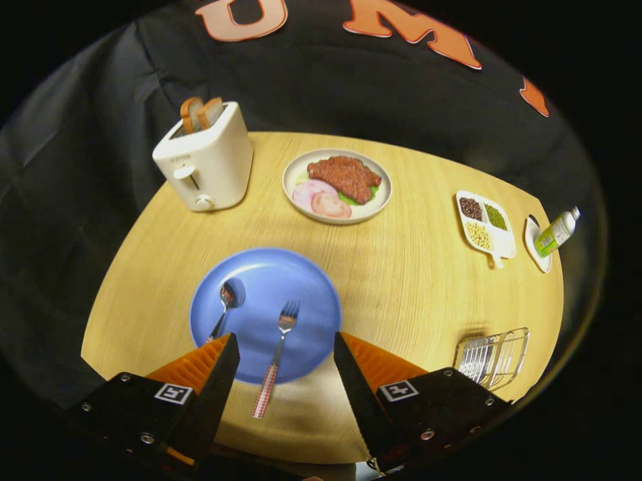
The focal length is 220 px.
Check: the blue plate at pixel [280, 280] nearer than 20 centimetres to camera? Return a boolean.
false
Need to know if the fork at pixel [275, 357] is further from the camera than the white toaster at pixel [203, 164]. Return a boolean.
false
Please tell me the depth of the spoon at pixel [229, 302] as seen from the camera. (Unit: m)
0.265 metres, roughly.
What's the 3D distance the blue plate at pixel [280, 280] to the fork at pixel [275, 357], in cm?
About 12.0 centimetres.
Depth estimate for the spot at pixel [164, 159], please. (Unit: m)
0.244 metres.
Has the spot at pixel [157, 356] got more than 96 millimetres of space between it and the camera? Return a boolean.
true
